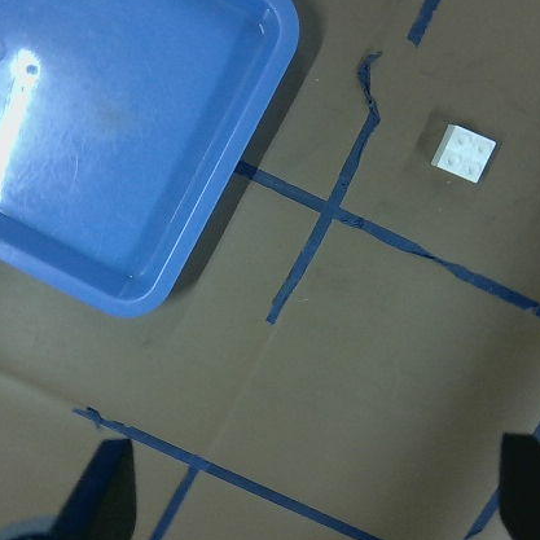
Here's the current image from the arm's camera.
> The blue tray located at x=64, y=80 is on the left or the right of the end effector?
left
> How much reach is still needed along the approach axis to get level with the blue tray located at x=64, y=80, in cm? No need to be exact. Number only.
30
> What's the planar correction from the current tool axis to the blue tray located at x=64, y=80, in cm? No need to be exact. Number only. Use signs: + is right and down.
-16, -14
